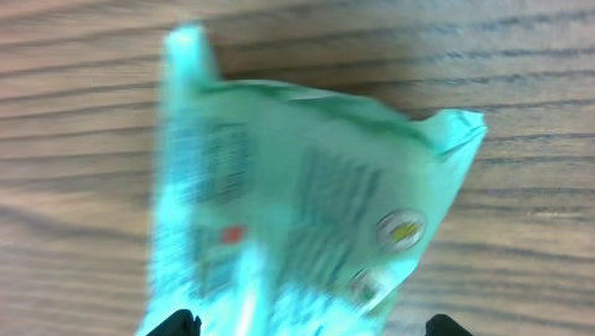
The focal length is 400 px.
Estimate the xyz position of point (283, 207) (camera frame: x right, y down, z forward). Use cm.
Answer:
(-0.3, 0.9, 9.4)

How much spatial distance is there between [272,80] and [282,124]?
32 mm

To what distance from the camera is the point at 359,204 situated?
3.51 inches

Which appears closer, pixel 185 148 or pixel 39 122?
pixel 185 148

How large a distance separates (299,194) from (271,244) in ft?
0.050

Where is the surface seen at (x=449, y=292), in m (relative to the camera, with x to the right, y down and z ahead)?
(0.049, 0.040, 0.122)

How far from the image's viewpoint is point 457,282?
0.398ft

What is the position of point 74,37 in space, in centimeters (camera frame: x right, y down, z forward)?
(-6.6, -3.9, 12.3)

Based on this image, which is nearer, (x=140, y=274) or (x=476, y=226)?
(x=476, y=226)

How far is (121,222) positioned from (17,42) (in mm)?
62

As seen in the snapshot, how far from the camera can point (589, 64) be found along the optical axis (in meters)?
0.103

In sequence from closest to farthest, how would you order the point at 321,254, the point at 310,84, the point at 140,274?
the point at 321,254 → the point at 310,84 → the point at 140,274

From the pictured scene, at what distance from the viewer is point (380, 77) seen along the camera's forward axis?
11.2 centimetres

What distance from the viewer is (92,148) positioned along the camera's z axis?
0.428 feet

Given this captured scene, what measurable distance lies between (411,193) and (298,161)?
0.087 ft

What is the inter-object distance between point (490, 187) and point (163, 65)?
0.103 m

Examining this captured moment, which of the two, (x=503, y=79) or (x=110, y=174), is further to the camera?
(x=110, y=174)

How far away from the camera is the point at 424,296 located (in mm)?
124

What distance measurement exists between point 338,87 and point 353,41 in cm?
1.3

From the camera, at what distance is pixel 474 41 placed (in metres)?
0.106

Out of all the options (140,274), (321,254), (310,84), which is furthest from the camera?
(140,274)

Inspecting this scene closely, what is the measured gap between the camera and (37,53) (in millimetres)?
126

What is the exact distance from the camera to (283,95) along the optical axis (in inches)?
3.62
